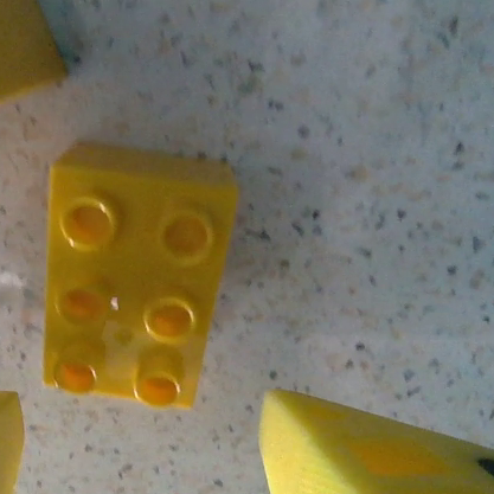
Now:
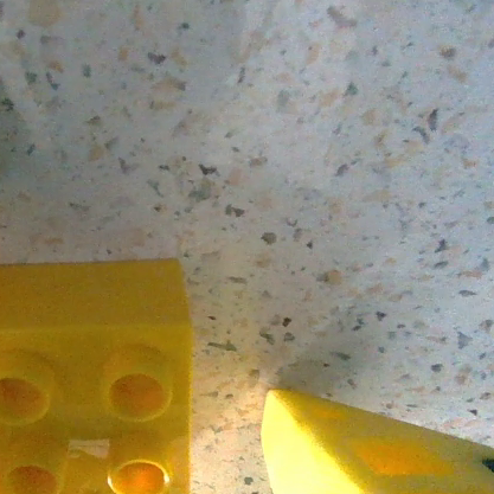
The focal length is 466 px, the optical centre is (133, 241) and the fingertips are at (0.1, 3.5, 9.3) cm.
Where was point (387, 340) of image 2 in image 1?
[407, 240]
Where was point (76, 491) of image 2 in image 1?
[111, 336]
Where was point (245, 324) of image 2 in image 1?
[278, 214]
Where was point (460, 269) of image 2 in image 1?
[476, 172]
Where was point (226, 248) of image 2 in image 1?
[266, 140]
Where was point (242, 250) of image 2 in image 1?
[279, 143]
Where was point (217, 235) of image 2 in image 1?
[259, 127]
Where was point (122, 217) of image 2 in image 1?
[180, 106]
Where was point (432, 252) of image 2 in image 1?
[451, 154]
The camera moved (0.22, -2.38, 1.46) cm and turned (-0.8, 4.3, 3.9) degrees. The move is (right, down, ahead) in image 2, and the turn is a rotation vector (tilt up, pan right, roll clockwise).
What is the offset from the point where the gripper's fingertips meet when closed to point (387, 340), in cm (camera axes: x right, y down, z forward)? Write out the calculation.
Match in image 1: (407, 240)
Lens distortion: small
Corrected for the turn = (407, 240) rotated by (0.8, -4.3, -3.9) degrees = (361, 217)
Disparity in y = 217 - 340 = -123 px
Pixels from centre = 217 - 241 = -24 px
Depth = (focal length * move down - pixels from centre * move ahead) / disparity = (466 * (-2.38) - (-24) * 1.46) / (-123) = (-1109.08 - (-35.04)) / (-123) = -1074.04 / (-123) = 8.7 cm
Right of the camera = (x - centre x) * depth / focal length = (387 - 133) * 8.7 / 466 = 4.7 cm
Down from the camera = (y - centre y) * depth / focal length = (340 - 241) * 8.7 / 466 = 1.8 cm
Offset = (right, down, depth) - fingertips = (4.7, 1.8, 8.7) - (0.1, 3.5, 9.3) = (4.6, -1.7, -0.6) cm
If I closed now, would that point be between the fingertips? maybe
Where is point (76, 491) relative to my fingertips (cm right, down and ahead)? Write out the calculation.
Match in image 1: (111, 336)
Lens distortion: small
Corrected for the turn = (111, 336) rotated by (0.8, -4.3, -3.9) degrees = (82, 332)
Disparity in y = 332 - 491 = -159 px
Pixels from centre = 332 - 241 = 91 px
Depth = (focal length * move down - pixels from centre * move ahead) / disparity = (466 * (-2.38) - 91 * 1.46) / (-159) = (-1109.08 - 132.86) / (-159) = -1241.94 / (-159) = 7.8 cm
Right of the camera = (x - centre x) * depth / focal length = (76 - 133) * 7.8 / 466 = -1.0 cm
Down from the camera = (y - centre y) * depth / focal length = (491 - 241) * 7.8 / 466 = 4.2 cm
Offset = (right, down, depth) - fingertips = (-1.0, 4.2, 7.8) - (0.1, 3.5, 9.3) = (-1.1, 0.7, -1.5) cm
If I closed now, would that point be between the fingertips? yes
